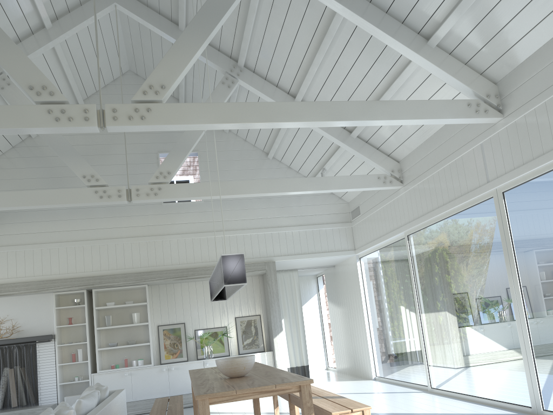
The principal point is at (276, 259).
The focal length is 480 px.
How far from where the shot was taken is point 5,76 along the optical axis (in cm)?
633

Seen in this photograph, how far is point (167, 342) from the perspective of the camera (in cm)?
870

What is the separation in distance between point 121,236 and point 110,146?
5.57 feet

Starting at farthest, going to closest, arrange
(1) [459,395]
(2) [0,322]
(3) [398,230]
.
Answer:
(2) [0,322] > (3) [398,230] > (1) [459,395]

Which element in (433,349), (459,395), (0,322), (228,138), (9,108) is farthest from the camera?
(228,138)

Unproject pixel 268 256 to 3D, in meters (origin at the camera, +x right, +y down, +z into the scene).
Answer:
(-0.15, -0.06, 9.01)

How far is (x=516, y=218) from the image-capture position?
196 inches

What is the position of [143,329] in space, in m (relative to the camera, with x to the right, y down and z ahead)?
(-2.47, 1.30, 8.83)

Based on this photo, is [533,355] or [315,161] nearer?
[533,355]

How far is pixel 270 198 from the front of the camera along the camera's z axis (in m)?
9.20

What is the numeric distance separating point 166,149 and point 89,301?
3.12 meters

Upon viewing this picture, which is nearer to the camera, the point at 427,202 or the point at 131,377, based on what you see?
the point at 427,202

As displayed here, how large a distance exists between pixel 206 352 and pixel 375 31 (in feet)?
19.3

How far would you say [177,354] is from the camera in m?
8.69

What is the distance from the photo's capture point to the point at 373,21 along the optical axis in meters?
4.87

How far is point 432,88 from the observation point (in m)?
5.58

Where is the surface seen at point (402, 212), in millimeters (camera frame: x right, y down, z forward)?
(1944, -726, 7337)

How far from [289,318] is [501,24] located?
701 cm

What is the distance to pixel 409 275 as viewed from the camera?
293 inches

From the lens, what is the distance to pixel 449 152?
5.99 metres

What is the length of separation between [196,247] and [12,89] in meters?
3.79

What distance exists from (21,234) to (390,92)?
6460mm

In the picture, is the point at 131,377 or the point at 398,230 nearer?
the point at 398,230
